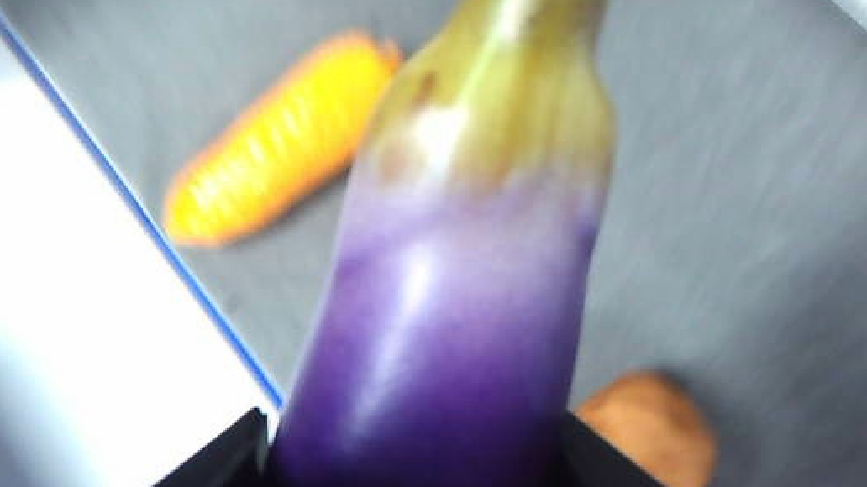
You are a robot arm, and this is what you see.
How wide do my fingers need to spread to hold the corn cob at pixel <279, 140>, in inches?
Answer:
approx. 2 inches
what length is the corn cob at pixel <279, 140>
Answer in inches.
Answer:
approx. 6 inches
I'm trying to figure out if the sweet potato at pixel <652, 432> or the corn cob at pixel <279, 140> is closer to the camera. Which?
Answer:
the sweet potato
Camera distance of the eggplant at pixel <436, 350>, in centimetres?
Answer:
approx. 9 centimetres
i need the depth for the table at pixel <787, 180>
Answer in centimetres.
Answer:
approx. 33 centimetres
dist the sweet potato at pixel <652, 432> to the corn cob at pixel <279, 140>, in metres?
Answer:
approx. 0.20 metres
